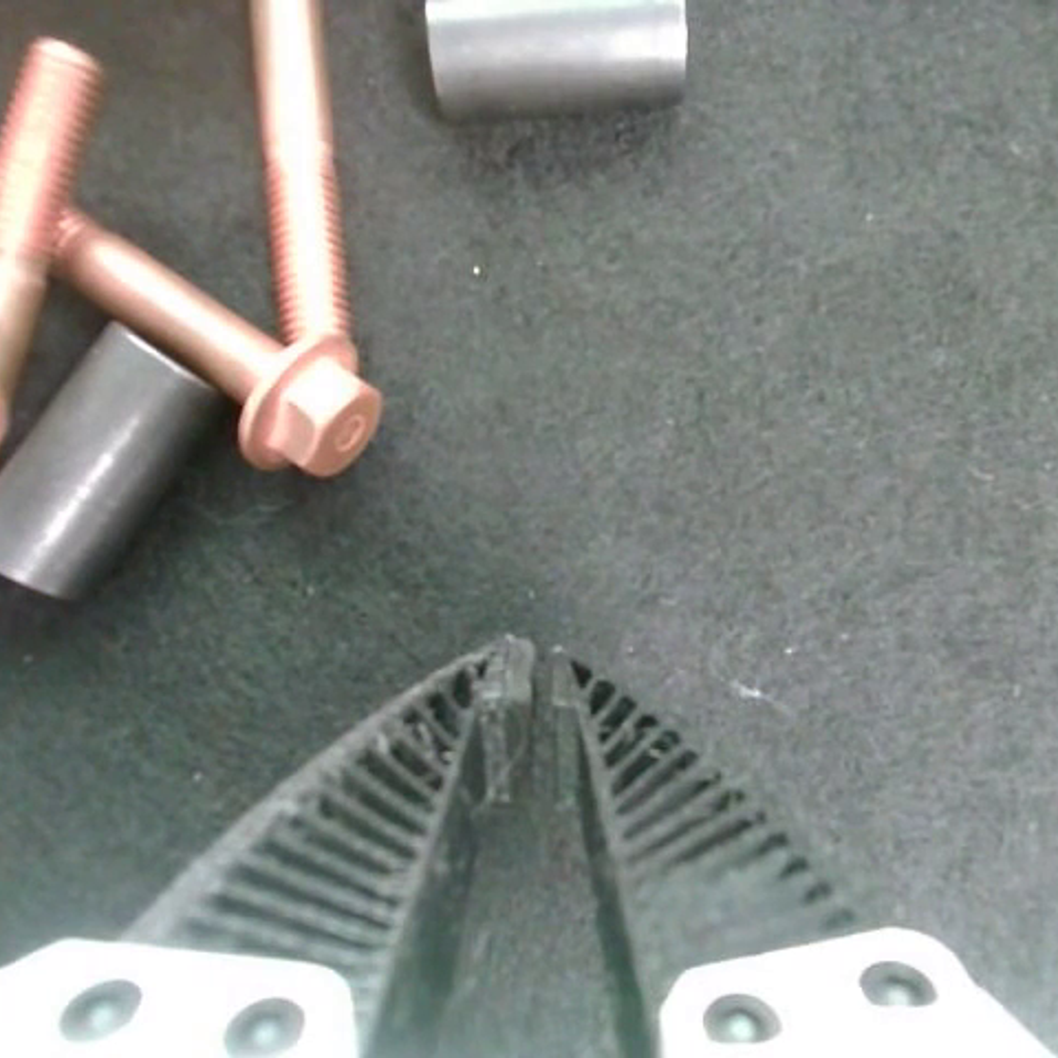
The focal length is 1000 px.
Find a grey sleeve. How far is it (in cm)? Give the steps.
Pixel: (552, 56)
Endpoints: (428, 59), (686, 59)
Span in pixels = 686 − 428 = 258 px
Physical span ≈ 4.2 cm
Depth = focal length × physical span / span in pixels = 1000 × 4.2 / 258 = 16.3 cm
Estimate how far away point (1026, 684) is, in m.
0.164
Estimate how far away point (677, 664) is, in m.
0.166
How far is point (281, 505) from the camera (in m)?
0.170
